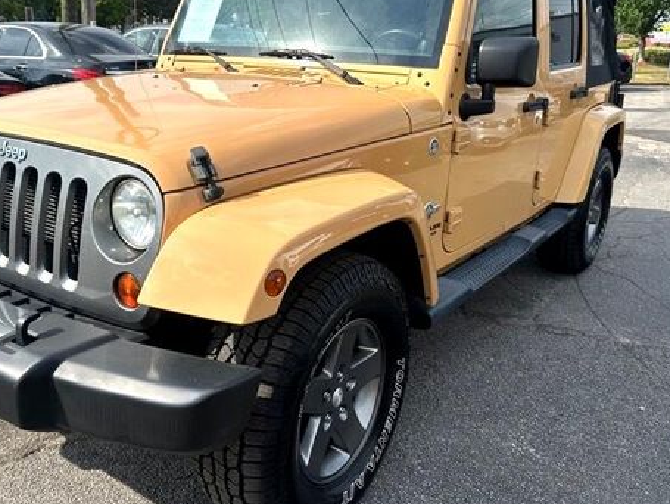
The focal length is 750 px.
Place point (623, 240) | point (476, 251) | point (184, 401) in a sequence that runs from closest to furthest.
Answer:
1. point (184, 401)
2. point (476, 251)
3. point (623, 240)

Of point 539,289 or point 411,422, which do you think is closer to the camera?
point 411,422

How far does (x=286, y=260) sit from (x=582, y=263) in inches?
149

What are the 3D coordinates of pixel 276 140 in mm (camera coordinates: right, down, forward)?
(-188, -354, 2355)

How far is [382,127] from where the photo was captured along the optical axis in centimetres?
272

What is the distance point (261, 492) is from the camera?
6.97 feet

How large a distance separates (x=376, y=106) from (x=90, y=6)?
12.1 m

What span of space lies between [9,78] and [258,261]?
5.59 m

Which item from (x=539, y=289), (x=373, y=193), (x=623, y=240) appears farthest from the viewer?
(x=623, y=240)

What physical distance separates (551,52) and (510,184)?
89cm

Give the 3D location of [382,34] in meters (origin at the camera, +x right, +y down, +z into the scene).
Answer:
(0.20, -0.93, 3.18)

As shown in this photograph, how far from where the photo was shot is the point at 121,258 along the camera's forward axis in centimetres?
206

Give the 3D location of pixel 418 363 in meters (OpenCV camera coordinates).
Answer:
(0.41, 0.54, 3.72)

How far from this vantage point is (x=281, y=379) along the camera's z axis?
205 cm

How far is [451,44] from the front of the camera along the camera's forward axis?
3.06m

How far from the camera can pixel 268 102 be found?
2672 millimetres

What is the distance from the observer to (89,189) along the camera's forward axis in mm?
2090

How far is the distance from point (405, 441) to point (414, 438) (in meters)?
0.05

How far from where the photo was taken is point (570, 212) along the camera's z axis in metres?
4.70

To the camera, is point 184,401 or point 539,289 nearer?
point 184,401

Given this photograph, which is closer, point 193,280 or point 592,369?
point 193,280

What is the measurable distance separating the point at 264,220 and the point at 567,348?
2.55m

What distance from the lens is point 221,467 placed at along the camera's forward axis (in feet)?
6.92
